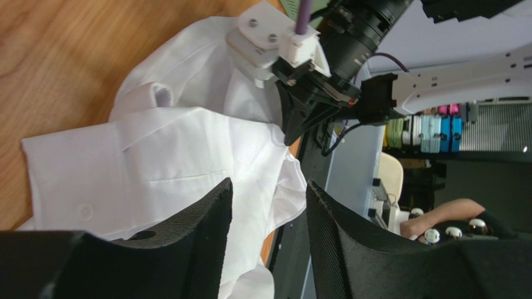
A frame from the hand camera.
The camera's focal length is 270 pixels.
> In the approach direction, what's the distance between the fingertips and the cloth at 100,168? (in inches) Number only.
1.2
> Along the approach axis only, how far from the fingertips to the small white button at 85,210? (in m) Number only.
0.008
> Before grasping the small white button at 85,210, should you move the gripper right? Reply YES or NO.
NO
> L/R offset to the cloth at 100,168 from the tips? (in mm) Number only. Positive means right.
-119
